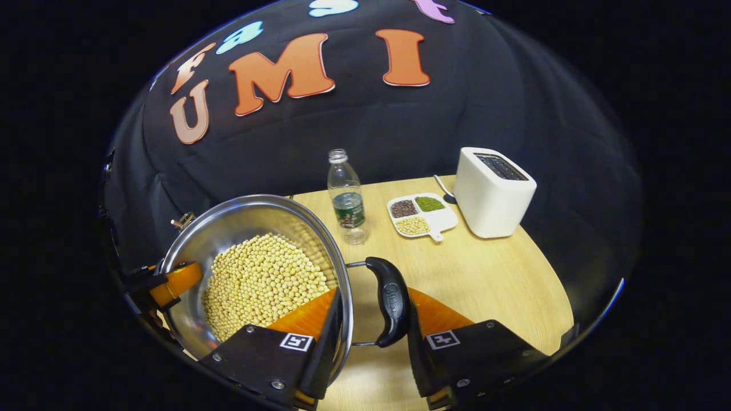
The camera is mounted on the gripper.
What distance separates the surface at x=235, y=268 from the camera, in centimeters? 19 centimeters
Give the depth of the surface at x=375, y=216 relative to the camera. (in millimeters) 470 millimeters
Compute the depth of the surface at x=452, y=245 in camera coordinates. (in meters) 0.35 meters
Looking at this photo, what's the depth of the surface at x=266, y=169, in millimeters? 600 millimeters
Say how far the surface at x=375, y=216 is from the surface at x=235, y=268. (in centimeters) 35 centimeters
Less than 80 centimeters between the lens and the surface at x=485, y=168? Yes
